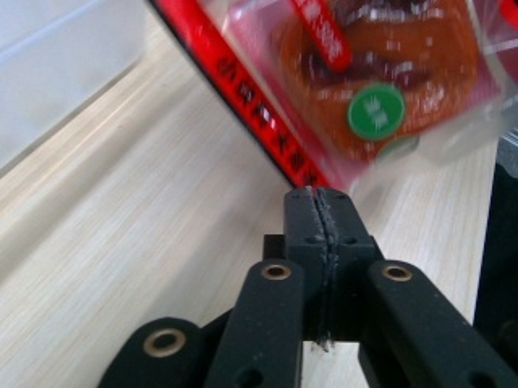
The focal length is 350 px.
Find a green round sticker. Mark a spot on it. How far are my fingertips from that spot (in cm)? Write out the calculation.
Where the fingertips would meet: pixel (313, 217), depth: about 11.4 cm
Green round sticker: pixel (377, 104), depth: about 11.8 cm
Forward = object depth - fingertip depth = 11.8 - 11.4 = 0.4 cm
Right of the fingertips: about 2.2 cm
Down from the fingertips: about -3.8 cm
Distance = sqrt(forward^2 + right^2 + down^2) = sqrt(0.4^2 + 2.2^2 + (-3.8)^2) = 4.4 cm
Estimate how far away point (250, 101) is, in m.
0.117
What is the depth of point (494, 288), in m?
0.223
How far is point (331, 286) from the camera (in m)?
0.073
